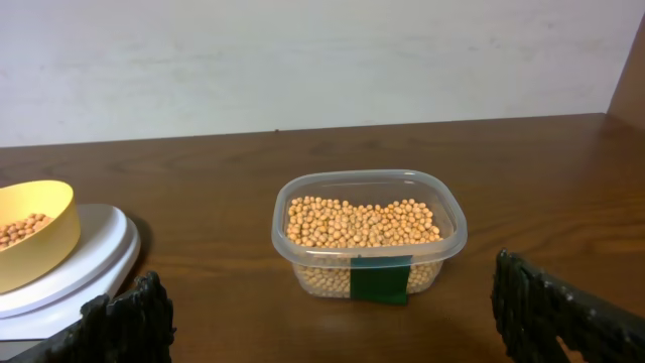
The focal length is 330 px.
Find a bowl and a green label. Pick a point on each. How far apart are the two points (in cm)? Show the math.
Bowl: at (32, 256), depth ≈ 26.0 cm
Green label: at (377, 282), depth ≈ 26.4 cm
Gap in the image plane ≈ 27.8 cm
Depth gap = 26.4 - 26.0 = 0.4 cm
Distance = sqrt(gap in the image plane^2 + depth gap^2) = sqrt(27.8^2 + 0.4^2) = 27.8 cm
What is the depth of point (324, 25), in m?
0.525
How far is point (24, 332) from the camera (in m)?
0.254
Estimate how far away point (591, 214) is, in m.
0.375
